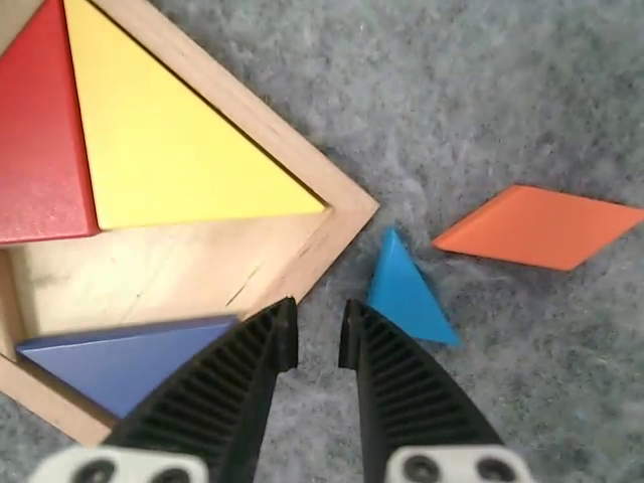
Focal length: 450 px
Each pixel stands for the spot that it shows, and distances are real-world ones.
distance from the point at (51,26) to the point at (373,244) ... 11.4 cm.
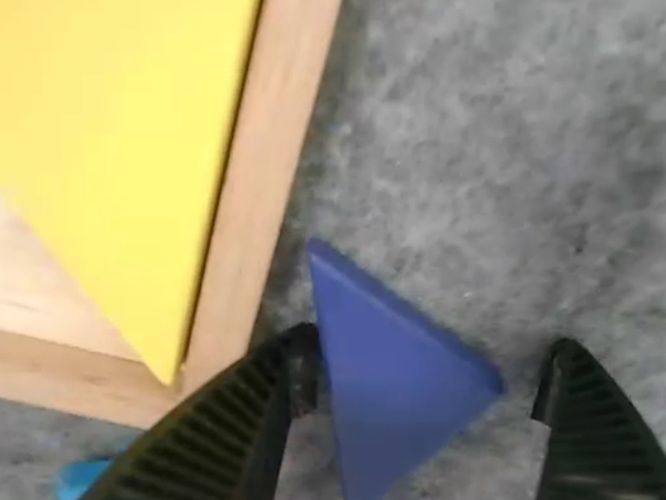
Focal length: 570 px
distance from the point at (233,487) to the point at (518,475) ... 7.5 cm.
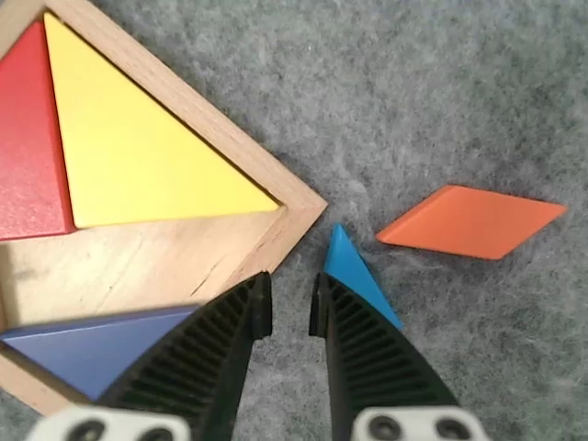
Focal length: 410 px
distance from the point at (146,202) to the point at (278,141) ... 5.1 cm.
